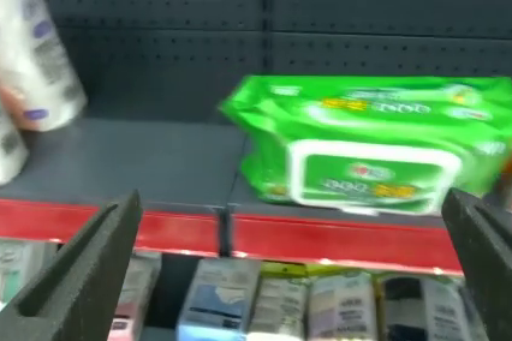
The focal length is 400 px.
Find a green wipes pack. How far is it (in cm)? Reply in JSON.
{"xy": [369, 142], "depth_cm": 26.9}
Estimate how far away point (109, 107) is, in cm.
48.6
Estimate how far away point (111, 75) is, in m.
0.545
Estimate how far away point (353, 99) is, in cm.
28.7
